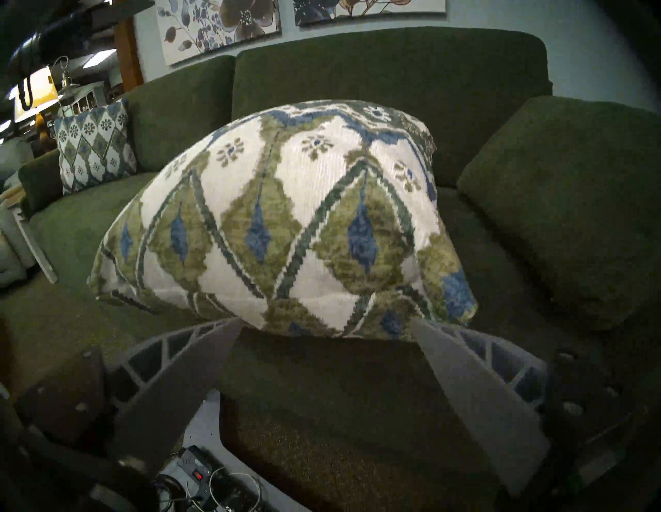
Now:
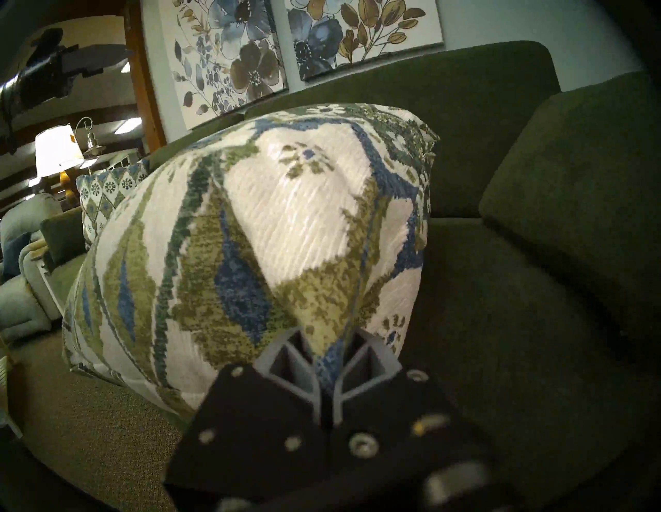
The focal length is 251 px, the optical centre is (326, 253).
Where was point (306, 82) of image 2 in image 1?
[301, 28]
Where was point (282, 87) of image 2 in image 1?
[275, 30]
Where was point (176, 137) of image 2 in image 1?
[155, 75]
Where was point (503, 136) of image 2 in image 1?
[488, 120]
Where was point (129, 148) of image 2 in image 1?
[95, 81]
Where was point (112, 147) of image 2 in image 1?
[82, 82]
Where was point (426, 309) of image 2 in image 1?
hidden
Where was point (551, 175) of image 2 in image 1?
[521, 173]
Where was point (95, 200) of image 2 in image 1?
[73, 143]
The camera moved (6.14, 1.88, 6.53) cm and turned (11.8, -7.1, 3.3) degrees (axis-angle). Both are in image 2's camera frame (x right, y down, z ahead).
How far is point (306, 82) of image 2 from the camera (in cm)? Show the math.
Same point in image 1: (301, 28)
Lens distortion: too large to triangulate
Estimated depth ~ 107.4 cm
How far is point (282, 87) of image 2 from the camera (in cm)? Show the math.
Same point in image 1: (275, 30)
Lens distortion: too large to triangulate
Estimated depth ~ 111.7 cm
